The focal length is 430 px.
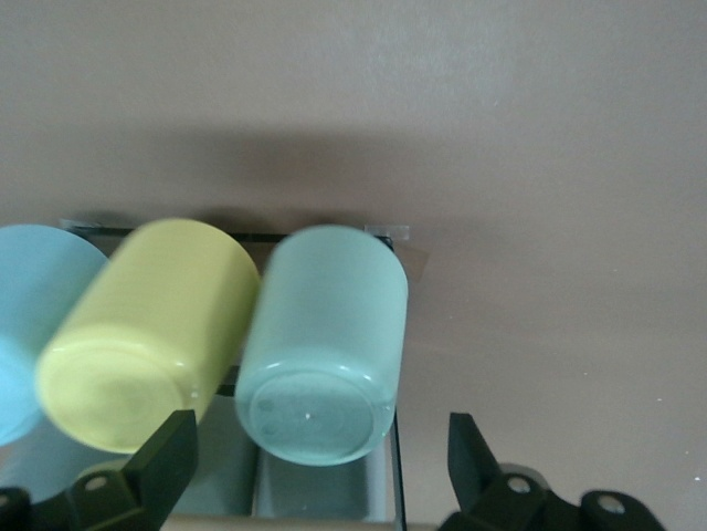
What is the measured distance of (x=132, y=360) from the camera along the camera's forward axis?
149 mm

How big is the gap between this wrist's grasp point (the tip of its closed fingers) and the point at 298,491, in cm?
5.6

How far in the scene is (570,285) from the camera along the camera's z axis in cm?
30.7

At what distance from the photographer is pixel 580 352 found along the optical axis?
1.076 feet

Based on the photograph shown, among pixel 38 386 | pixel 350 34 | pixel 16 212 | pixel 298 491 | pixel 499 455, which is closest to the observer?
pixel 38 386

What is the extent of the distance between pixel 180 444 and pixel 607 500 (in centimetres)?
12.0

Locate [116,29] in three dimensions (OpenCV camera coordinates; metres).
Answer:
(-0.141, -0.139, 0.248)

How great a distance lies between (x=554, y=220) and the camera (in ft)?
0.949

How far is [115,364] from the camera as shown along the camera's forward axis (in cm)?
15.0

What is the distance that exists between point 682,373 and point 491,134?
24.9 cm

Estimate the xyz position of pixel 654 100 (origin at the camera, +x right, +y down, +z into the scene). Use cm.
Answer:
(18.3, -10.3, 26.0)

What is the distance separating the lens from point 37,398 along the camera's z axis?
168 millimetres

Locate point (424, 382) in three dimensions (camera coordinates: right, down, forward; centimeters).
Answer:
(5.4, 9.1, 34.0)

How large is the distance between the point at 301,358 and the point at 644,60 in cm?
26.7

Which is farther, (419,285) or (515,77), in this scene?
(419,285)

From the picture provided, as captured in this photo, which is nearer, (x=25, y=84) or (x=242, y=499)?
(x=242, y=499)

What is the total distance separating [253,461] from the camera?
21.7 centimetres

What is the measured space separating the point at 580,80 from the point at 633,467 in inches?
12.95

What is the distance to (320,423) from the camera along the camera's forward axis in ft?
0.505

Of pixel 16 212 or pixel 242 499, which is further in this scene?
pixel 16 212

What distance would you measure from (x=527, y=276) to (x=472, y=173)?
8.6cm

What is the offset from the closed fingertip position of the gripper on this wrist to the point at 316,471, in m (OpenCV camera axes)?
(-0.008, 0.037, 0.037)

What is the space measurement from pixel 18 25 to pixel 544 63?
1.018 feet

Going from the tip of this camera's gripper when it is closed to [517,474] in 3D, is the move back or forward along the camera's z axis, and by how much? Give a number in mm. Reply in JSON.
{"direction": "back", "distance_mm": 55}

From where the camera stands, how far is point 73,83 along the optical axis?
0.260 meters

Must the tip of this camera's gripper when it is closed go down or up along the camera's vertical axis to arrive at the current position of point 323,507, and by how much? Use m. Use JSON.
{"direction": "down", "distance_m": 0.048}

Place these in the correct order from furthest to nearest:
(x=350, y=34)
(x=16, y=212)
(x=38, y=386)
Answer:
(x=16, y=212), (x=350, y=34), (x=38, y=386)
